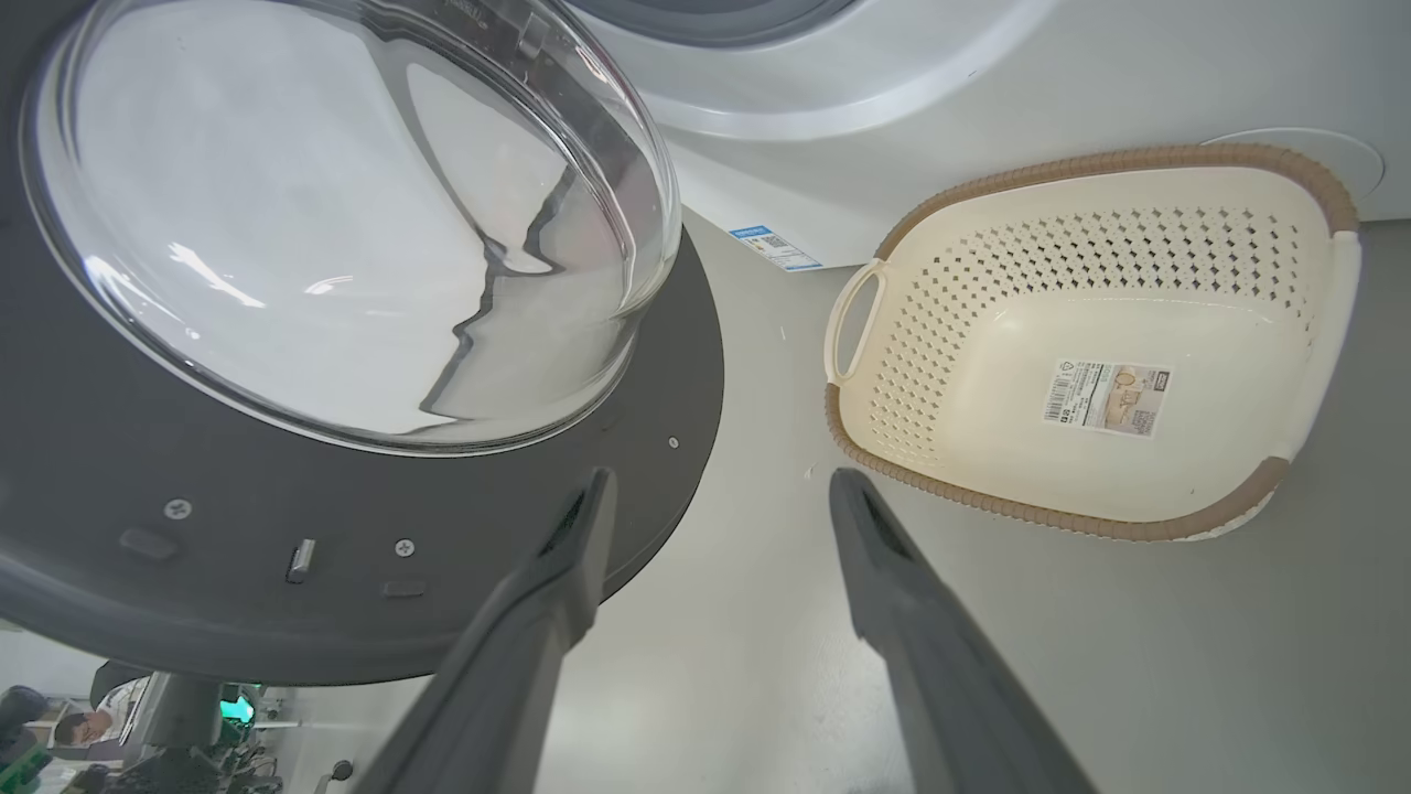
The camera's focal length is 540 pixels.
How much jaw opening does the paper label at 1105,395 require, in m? Close to 0.056 meters.
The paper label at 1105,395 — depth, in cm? Estimated at 43.2 centimeters.
